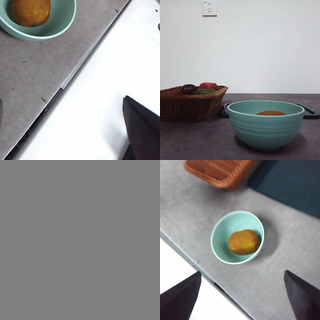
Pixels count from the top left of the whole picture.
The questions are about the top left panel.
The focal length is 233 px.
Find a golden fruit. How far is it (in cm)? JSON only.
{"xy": [31, 1], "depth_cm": 31.0}
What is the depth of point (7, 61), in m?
0.318
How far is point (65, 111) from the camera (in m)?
0.333
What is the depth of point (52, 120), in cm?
32.1
